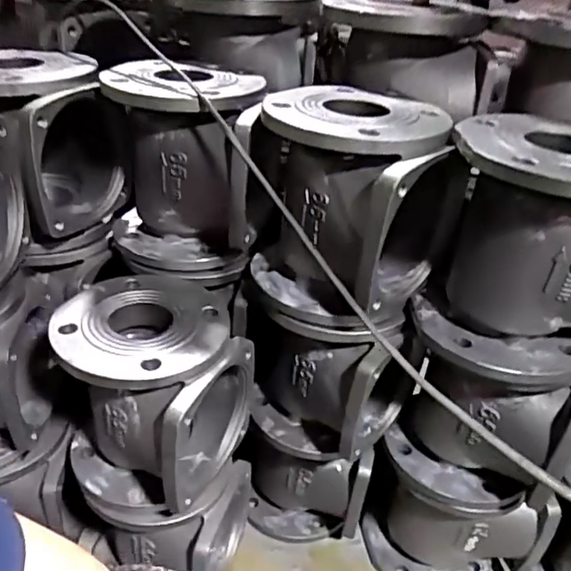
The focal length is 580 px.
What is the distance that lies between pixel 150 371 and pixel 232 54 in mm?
410

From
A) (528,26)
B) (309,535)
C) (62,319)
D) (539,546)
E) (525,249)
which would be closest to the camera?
(525,249)

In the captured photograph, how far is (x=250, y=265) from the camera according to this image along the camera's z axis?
2.115 feet

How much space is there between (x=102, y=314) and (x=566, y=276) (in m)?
0.436

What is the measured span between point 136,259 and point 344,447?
0.318m

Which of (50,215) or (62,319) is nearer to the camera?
(62,319)

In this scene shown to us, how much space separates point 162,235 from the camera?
677 millimetres

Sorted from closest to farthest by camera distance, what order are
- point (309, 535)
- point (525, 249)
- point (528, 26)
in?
point (525, 249)
point (528, 26)
point (309, 535)

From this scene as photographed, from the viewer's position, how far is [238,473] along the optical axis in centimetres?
68.8

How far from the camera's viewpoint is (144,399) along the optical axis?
548 millimetres

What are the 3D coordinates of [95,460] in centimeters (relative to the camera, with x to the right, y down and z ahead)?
(-21.9, 20.2, 64.2)

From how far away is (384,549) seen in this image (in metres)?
0.803

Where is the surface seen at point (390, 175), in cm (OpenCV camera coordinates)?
(8.4, -8.8, 47.6)

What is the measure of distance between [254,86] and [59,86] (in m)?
0.199

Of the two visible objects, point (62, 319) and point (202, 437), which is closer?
point (62, 319)

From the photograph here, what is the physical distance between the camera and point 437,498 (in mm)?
659

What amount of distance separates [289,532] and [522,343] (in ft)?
1.489

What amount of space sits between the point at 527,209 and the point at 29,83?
0.470 meters

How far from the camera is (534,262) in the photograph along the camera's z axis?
1.685 feet

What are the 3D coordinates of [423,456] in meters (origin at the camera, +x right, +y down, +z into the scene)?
(0.165, 0.206, 0.693)

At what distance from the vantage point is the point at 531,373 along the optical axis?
53.1 cm

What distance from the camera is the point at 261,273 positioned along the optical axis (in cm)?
63.6

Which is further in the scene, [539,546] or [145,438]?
[539,546]
